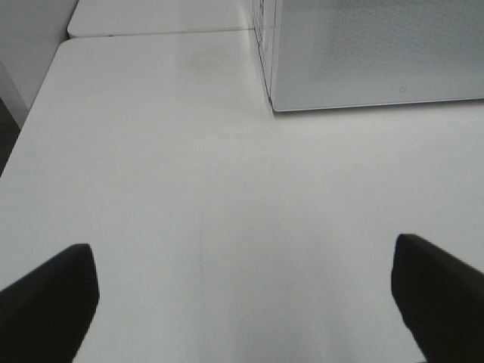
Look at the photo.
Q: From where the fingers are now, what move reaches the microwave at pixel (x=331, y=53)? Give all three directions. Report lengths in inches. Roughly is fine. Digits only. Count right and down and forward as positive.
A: [5, -1, 15]
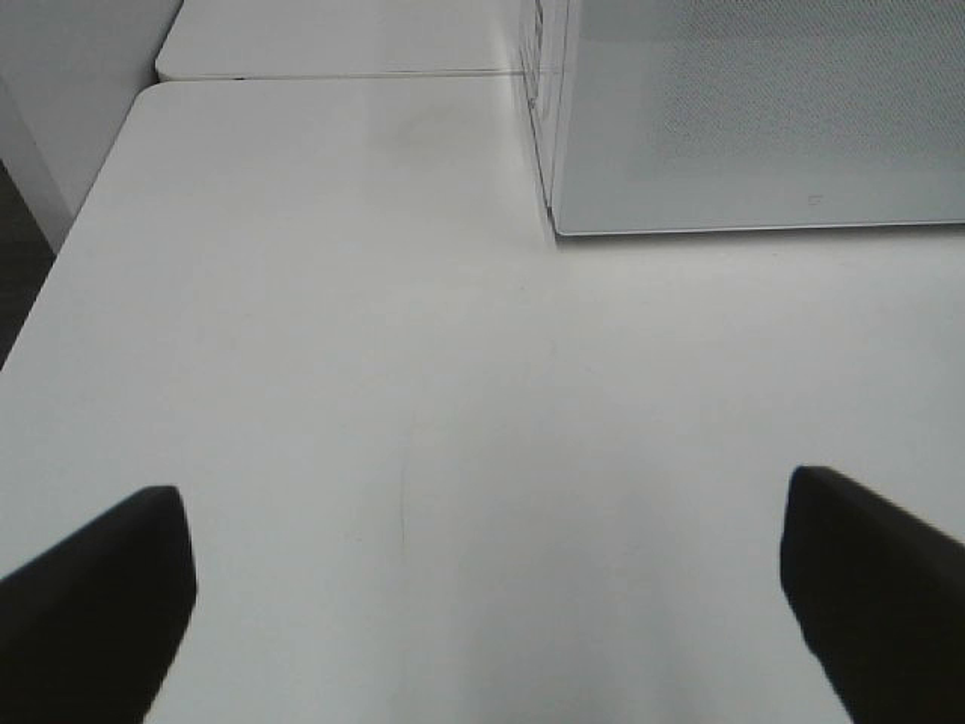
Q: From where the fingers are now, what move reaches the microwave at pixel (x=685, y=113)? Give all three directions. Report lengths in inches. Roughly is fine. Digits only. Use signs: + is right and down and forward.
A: [5, -1, 15]
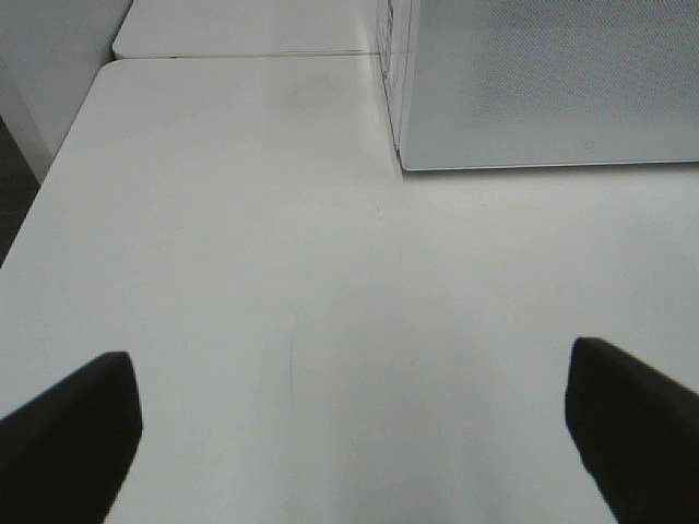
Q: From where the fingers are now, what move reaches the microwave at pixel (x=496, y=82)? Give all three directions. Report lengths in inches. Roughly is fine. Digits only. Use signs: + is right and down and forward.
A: [5, -1, 15]
